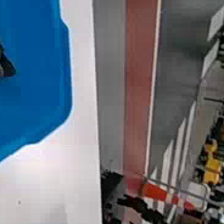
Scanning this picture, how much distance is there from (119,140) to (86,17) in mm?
2455

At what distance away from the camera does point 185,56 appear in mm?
4891

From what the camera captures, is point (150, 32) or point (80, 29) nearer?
point (80, 29)

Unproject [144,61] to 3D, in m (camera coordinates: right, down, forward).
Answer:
(0.349, -0.576, 3.122)

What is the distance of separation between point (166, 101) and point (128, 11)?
213.9 centimetres

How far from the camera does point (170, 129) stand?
5101mm

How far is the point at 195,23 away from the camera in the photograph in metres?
5.009

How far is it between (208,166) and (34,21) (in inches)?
375.21

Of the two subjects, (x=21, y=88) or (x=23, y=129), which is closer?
(x=23, y=129)

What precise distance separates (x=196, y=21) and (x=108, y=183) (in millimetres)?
3932

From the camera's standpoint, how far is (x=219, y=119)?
11432 millimetres

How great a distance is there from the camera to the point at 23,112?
1.053 ft

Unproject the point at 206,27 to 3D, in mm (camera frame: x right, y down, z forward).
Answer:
(1950, -1795, 6017)

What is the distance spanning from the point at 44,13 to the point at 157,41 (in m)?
3.254

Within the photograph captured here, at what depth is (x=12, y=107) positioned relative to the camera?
322mm

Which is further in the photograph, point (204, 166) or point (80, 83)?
point (204, 166)

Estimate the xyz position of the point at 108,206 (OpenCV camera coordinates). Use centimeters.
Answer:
(-3.0, 71.3, 200.1)

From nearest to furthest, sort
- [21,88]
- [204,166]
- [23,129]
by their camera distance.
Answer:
[23,129]
[21,88]
[204,166]

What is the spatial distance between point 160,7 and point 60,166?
3087 millimetres

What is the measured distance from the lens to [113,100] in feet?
8.235

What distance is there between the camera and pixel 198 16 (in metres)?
5.138

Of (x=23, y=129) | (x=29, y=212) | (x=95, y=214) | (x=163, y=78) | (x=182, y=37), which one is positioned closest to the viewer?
(x=23, y=129)

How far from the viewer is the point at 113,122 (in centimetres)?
262.0
